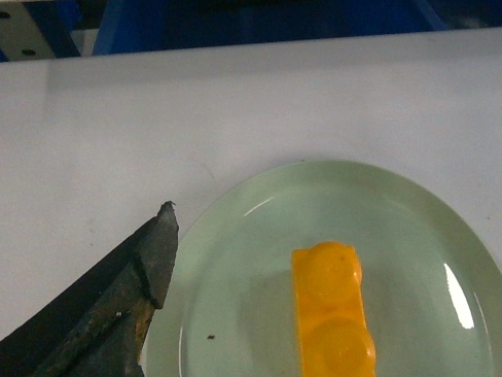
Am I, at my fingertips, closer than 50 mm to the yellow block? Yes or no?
No.
